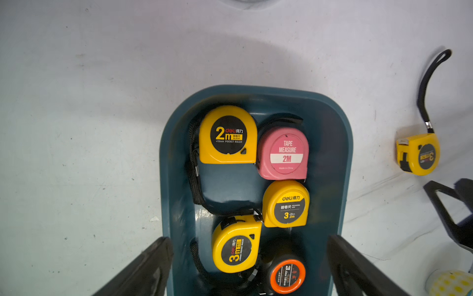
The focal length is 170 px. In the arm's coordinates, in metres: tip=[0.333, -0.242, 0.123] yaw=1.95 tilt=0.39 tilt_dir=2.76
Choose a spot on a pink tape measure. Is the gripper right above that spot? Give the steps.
Pink tape measure: at (283, 145)
Spot straight below the gripper: (218, 178)
Offset right in the image ≈ 0.069 m
Offset up in the image ≈ 0.036 m
Image right, in the arm's axes = (cos(yaw), sin(yaw)) = (cos(1.95), sin(1.95)) = (-0.370, 0.929)
Image up, in the arm's axes = (-sin(yaw), cos(yaw)) = (-0.929, -0.370)
Move = offset right * image right + offset up * image up = 0.069 * (-0.370, 0.929) + 0.036 * (-0.929, -0.370) = (-0.059, 0.051) m
Goal = tip + move = (0.333, -0.242) + (-0.059, 0.051) = (0.274, -0.191) m
Distance to move = sqrt((-0.059)^2 + 0.051^2) = 0.078 m
Lined up (within 0.02 m)? 0.078 >= 0.02, so no
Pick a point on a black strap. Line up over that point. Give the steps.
Black strap: at (421, 102)
Spot straight below the gripper: (218, 178)
Offset right in the image ≈ 0.298 m
Offset up in the image ≈ 0.083 m
Image right, in the arm's axes = (cos(yaw), sin(yaw)) = (cos(1.95), sin(1.95)) = (-0.370, 0.929)
Image up, in the arm's axes = (-sin(yaw), cos(yaw)) = (-0.929, -0.370)
Move = offset right * image right + offset up * image up = 0.298 * (-0.370, 0.929) + 0.083 * (-0.929, -0.370) = (-0.187, 0.246) m
Goal = tip + move = (0.333, -0.242) + (-0.187, 0.246) = (0.146, 0.004) m
Distance to move = sqrt((-0.187)^2 + 0.246^2) = 0.309 m
Lined up before moving (within 0.02 m)? 0.309 >= 0.02, so no
